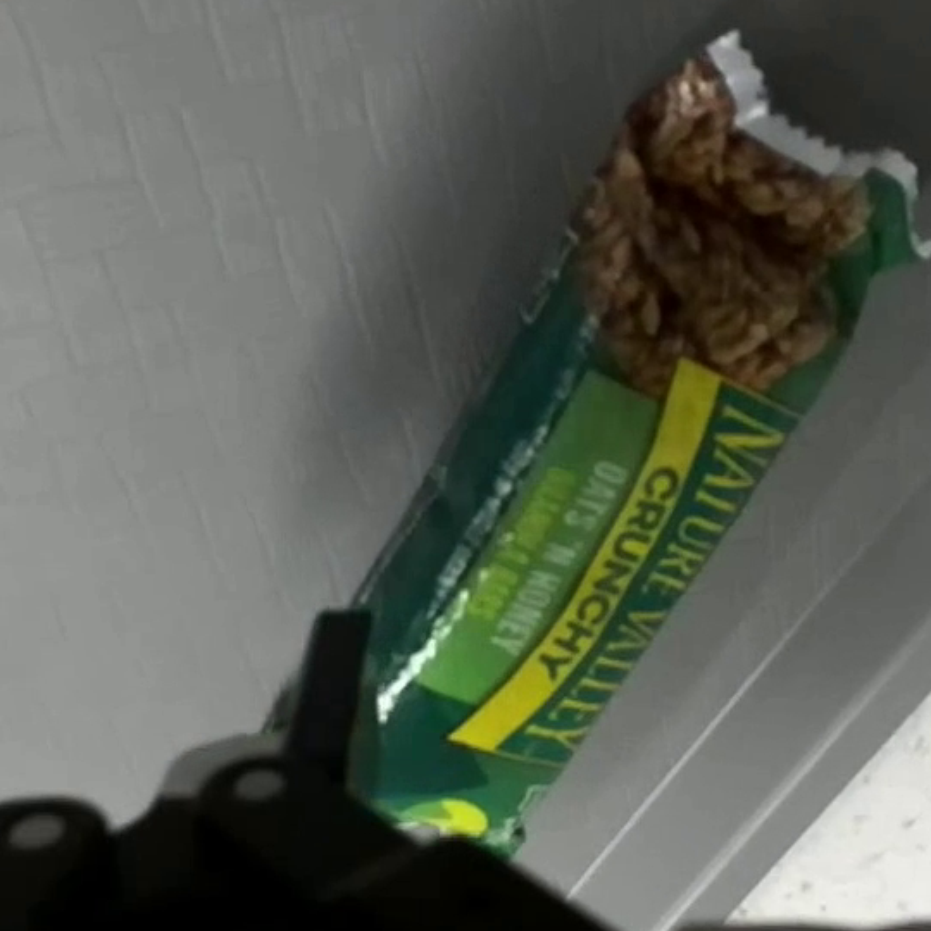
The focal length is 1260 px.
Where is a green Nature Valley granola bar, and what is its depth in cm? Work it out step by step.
Location: (662, 373)
Opposite edges: (491, 377), (723, 535)
Size in the image = sqrt((723 - 491)^2 + (535 - 377)^2) = 281 px
True size: about 4.1 cm
Distance = focal length * true size / size in the image = 1260 * 4.1 / 281 = 18.4 cm
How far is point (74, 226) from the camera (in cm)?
16.7
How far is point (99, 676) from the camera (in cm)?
20.2
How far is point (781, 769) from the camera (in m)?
0.23
